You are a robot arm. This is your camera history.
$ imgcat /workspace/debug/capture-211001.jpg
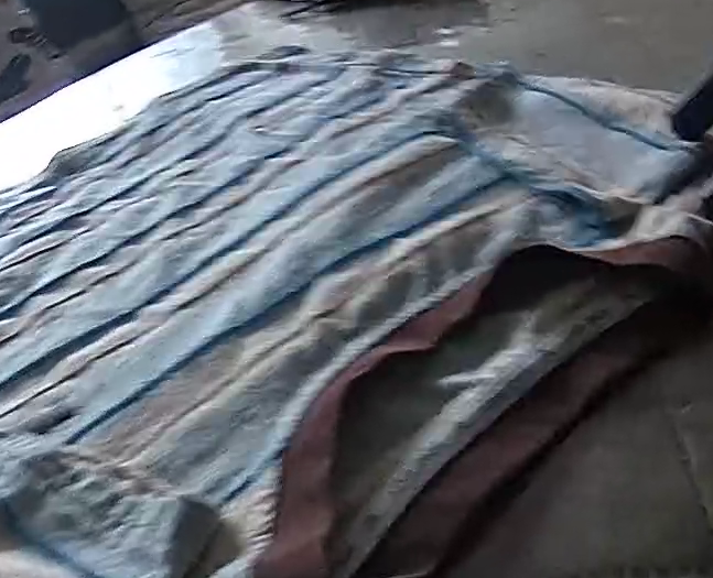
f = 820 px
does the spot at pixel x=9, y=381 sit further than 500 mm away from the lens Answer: Nope.
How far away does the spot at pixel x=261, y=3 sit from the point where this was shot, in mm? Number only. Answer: 833
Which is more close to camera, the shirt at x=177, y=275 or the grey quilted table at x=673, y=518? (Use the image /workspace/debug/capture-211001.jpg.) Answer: grey quilted table
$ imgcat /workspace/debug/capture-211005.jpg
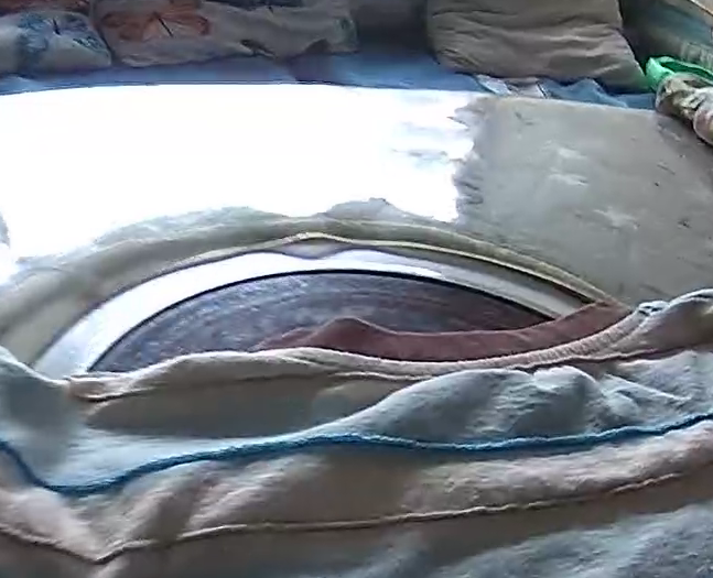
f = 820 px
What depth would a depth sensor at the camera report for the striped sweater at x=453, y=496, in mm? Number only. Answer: 213
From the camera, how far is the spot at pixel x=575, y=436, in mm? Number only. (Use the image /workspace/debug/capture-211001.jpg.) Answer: 216
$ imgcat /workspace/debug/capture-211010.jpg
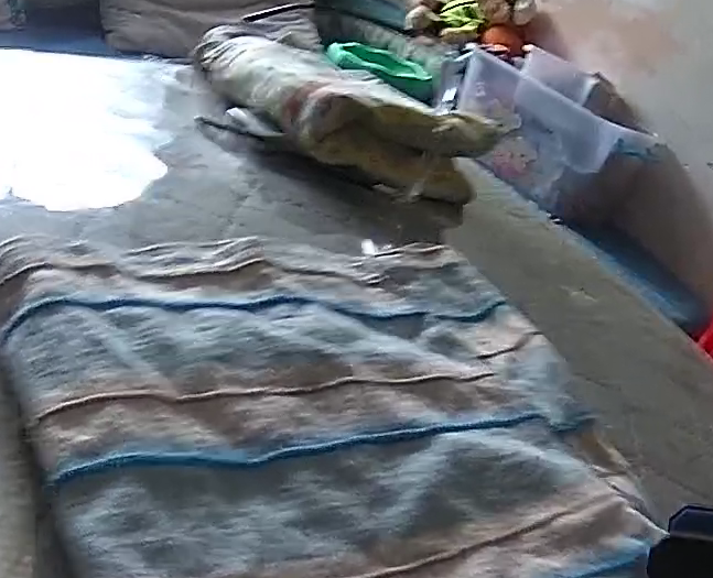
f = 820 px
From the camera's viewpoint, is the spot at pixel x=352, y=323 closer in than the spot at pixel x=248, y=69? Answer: Yep.
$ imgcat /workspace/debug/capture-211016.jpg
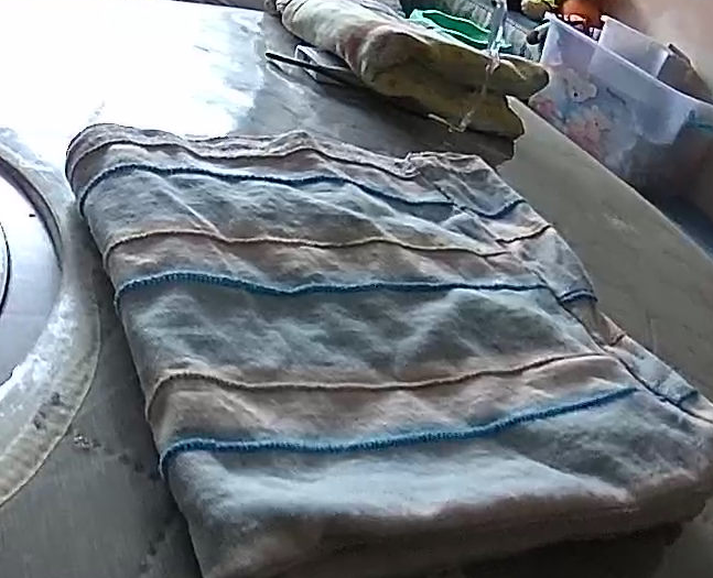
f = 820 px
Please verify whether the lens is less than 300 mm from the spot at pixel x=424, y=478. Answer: Yep.
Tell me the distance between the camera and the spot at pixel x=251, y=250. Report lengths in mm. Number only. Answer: 280
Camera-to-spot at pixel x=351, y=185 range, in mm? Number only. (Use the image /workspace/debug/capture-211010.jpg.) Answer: 527
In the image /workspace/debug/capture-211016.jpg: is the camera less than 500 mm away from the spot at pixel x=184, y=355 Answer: Yep.
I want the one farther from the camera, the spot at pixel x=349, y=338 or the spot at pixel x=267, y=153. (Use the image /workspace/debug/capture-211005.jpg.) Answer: spot at pixel x=267, y=153
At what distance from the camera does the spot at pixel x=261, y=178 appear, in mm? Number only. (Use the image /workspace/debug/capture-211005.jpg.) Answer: 398
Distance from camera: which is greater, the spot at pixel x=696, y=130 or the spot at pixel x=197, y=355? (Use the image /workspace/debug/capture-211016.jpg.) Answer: spot at pixel x=696, y=130
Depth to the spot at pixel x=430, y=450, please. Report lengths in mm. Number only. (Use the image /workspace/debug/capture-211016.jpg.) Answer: 240
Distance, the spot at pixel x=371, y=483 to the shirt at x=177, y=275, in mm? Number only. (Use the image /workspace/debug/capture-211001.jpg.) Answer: 168
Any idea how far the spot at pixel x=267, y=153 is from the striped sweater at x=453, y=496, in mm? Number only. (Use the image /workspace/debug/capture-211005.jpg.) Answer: 257
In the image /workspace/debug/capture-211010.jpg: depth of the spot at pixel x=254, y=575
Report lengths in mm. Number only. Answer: 192
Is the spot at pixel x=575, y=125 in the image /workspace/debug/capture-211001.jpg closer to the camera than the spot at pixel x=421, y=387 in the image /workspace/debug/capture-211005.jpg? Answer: Nope.
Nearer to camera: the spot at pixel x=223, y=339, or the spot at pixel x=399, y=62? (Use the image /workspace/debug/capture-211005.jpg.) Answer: spot at pixel x=223, y=339
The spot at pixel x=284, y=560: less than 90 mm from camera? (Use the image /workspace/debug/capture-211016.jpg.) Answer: Nope.
